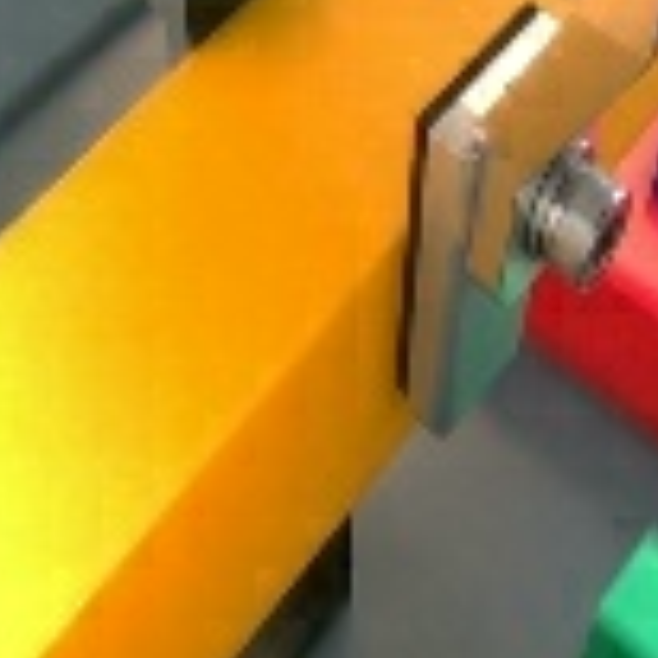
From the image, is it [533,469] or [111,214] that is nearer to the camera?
[111,214]

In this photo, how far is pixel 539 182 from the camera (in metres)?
0.119

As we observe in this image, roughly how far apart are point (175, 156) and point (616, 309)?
281mm

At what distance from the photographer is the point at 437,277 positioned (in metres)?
0.131

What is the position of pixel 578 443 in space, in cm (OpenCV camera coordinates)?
(10.1, 3.6, 40.7)

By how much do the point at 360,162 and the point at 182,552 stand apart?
4.8cm

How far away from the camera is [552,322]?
41.9 cm

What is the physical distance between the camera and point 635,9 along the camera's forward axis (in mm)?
118

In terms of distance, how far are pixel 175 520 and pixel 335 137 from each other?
0.049m

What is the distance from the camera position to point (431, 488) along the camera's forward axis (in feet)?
1.310

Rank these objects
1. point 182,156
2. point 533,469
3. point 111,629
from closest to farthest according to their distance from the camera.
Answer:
point 111,629
point 182,156
point 533,469

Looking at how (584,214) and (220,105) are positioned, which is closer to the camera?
(584,214)

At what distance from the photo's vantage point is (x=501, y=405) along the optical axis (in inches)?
16.44

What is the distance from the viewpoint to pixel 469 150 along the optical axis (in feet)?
0.385

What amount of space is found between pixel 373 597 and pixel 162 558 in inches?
10.47

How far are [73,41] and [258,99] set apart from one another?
0.418 meters

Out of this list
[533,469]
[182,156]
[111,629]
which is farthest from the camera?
[533,469]

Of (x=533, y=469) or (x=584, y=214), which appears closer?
(x=584, y=214)

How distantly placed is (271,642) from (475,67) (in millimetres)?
262

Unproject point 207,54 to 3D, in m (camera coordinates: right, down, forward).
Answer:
(-0.018, -0.030, 0.149)

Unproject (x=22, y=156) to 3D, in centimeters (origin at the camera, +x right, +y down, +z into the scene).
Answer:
(-15.4, -6.4, 50.4)

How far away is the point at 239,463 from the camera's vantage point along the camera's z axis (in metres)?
0.124

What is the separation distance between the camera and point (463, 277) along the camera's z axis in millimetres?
131
